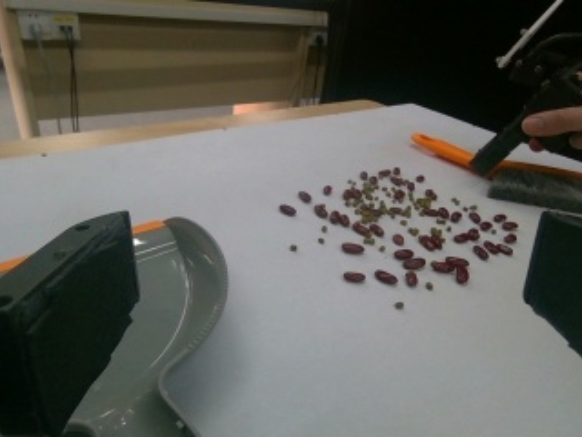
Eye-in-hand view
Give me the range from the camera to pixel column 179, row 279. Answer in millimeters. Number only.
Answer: 243
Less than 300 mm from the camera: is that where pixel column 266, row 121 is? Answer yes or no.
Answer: No.
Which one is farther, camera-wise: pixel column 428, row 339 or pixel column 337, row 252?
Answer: pixel column 337, row 252
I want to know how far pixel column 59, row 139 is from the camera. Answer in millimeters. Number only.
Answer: 448
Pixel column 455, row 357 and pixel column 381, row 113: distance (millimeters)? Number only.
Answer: 495
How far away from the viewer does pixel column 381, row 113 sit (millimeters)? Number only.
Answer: 644
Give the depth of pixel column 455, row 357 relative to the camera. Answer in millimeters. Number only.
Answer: 219
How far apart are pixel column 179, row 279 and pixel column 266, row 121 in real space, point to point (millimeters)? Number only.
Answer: 405
